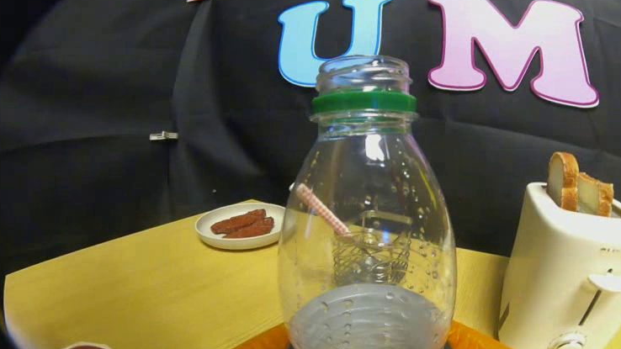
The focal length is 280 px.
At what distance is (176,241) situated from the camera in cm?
51.6

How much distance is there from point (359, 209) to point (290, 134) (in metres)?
0.668

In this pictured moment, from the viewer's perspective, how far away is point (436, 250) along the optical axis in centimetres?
7.5

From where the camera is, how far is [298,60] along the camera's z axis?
0.679m

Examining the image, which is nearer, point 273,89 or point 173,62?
point 273,89

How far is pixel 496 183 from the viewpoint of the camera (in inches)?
16.66

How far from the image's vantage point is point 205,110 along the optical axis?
0.954 m

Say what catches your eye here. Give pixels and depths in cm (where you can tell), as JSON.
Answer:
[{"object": "clear plastic bottle", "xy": [365, 230]}, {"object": "pink striped straw", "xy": [321, 210], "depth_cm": 7.9}, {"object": "white plate", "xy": [240, 224], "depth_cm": 54.1}, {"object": "white toaster", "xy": [575, 272], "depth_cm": 11.2}]

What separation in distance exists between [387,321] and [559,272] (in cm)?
16.3

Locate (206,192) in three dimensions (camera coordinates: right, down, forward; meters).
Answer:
(-0.400, 0.065, 1.003)

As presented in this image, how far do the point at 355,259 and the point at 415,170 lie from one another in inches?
1.40

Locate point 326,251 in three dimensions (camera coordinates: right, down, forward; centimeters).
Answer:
(0.4, 2.6, 7.7)

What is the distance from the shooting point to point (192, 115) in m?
0.969

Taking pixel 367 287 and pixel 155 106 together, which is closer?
pixel 367 287

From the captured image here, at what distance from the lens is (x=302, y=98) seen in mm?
687

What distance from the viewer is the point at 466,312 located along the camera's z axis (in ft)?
0.788

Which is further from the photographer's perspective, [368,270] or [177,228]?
[177,228]

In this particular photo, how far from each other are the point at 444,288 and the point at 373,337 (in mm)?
31
